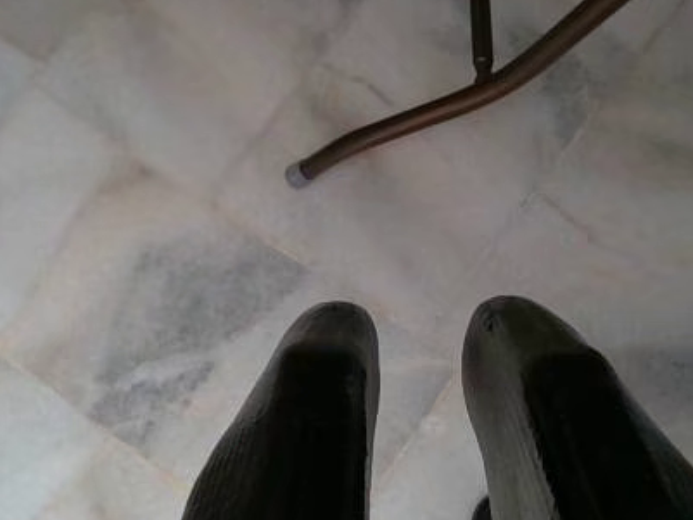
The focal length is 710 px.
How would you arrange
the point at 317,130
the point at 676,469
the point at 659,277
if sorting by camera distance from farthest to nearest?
the point at 317,130 > the point at 659,277 > the point at 676,469

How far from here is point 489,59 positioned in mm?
576

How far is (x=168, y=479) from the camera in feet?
2.179

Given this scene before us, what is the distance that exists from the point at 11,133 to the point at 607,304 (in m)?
0.659

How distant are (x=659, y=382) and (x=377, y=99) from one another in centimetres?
38.7

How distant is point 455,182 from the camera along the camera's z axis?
2.277 feet

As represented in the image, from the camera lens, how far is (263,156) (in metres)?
0.737

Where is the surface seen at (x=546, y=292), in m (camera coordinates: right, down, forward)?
(0.188, 0.031, 0.653)

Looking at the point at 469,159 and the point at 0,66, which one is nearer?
the point at 469,159

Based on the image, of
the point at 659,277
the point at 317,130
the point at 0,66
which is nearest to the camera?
the point at 659,277

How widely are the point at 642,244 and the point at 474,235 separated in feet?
0.511

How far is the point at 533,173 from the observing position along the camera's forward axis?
2.245 ft

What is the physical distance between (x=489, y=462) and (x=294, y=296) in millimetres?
607

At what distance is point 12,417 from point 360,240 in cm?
38.3

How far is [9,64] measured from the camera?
837 millimetres

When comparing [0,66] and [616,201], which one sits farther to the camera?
[0,66]

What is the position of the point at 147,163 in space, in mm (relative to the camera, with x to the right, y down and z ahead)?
(-209, -101, 758)

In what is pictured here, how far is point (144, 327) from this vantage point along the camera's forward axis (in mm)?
707

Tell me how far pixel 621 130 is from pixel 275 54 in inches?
14.49

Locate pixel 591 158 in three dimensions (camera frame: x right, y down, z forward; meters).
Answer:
(0.239, -0.098, 0.680)

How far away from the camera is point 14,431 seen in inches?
27.50

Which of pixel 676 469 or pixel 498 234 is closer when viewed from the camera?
pixel 676 469

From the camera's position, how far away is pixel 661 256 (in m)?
0.646
